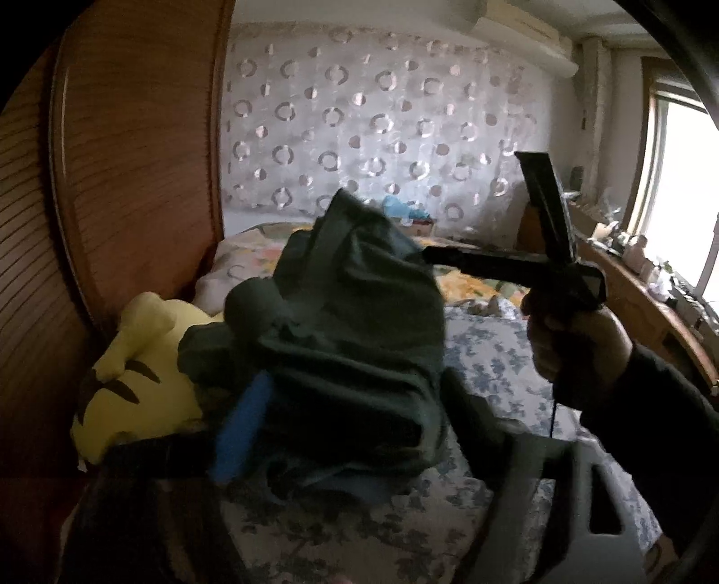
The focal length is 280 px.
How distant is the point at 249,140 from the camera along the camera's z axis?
152.4 centimetres

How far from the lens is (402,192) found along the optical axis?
1825mm

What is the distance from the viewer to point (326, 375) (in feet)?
0.423

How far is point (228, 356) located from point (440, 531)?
0.212 m

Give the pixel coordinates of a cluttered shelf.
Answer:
(647, 287)

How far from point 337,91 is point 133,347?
1776mm

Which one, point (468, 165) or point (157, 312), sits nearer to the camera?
point (157, 312)

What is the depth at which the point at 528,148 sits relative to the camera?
155.7 centimetres

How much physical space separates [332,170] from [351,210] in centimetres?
167.8

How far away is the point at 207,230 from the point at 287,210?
3.342 ft

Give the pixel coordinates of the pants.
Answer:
(354, 332)

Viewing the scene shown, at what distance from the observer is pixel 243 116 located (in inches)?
55.64

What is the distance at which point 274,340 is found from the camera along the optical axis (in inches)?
5.09

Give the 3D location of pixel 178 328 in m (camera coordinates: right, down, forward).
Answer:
(-0.291, 0.038, 0.398)

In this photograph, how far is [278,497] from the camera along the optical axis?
13.2cm

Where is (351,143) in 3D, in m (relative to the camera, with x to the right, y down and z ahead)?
(-0.013, -1.056, 1.596)

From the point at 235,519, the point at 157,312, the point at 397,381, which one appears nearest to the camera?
the point at 397,381

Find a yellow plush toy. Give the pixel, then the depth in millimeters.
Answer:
(130, 382), 289 millimeters

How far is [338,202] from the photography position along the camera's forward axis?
0.781 ft

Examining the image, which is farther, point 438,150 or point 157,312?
point 438,150
